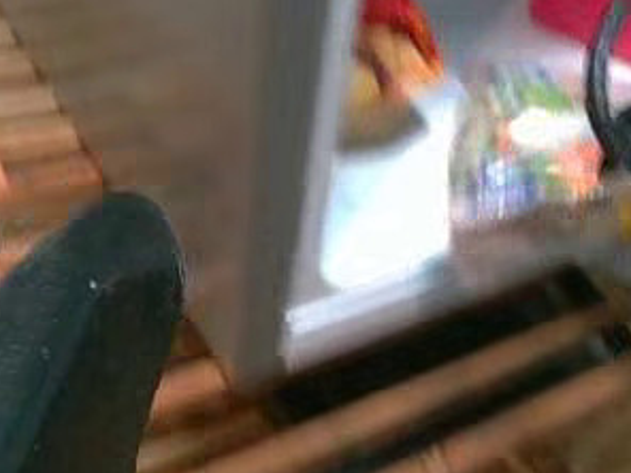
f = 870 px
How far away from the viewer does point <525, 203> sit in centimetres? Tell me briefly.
From where the picture was taken, point <525, 203> is about 34.2 centimeters away.

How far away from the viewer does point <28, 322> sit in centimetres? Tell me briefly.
From where the picture was taken, point <28, 322> is about 7.0 centimeters away.

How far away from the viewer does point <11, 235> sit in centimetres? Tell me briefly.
From where the picture was taken, point <11, 235> is about 39.0 centimeters away.

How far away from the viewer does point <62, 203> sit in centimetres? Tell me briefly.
From where the picture was taken, point <62, 203> is about 40.5 centimeters away.

